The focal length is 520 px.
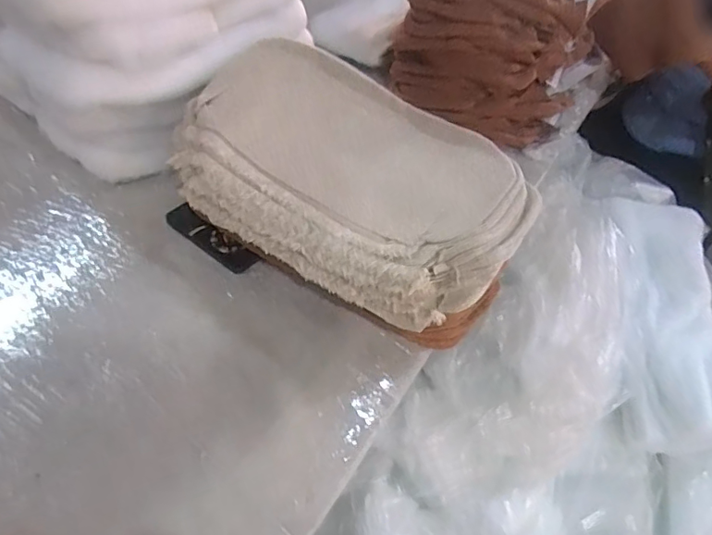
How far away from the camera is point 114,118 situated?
0.767 m

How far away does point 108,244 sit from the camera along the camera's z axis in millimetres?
785

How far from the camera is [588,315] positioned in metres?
0.785

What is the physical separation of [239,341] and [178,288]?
0.130 m

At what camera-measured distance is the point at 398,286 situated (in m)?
0.611

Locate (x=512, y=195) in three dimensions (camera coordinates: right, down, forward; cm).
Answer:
(20.0, -9.1, 68.2)

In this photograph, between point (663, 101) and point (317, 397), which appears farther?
point (663, 101)

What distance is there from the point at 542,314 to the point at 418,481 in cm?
30.3

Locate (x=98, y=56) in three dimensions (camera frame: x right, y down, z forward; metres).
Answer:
(-0.347, -0.283, 0.703)

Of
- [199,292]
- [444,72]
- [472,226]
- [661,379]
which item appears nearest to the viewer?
[472,226]

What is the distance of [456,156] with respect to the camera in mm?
757

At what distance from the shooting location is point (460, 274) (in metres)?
0.628

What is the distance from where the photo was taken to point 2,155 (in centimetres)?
88.9

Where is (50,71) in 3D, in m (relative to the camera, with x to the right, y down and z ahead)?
(-0.438, -0.280, 0.744)

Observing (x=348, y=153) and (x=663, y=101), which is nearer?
(x=348, y=153)

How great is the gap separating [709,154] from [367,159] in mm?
1052

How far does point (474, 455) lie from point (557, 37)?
29.03 inches

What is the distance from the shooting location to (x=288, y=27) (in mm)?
898

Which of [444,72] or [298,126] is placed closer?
[298,126]

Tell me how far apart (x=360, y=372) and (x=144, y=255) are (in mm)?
369

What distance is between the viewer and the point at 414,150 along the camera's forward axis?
77.2cm

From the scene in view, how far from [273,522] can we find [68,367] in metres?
0.318

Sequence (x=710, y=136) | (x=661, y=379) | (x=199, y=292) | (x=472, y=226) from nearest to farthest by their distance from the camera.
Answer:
1. (x=472, y=226)
2. (x=199, y=292)
3. (x=661, y=379)
4. (x=710, y=136)
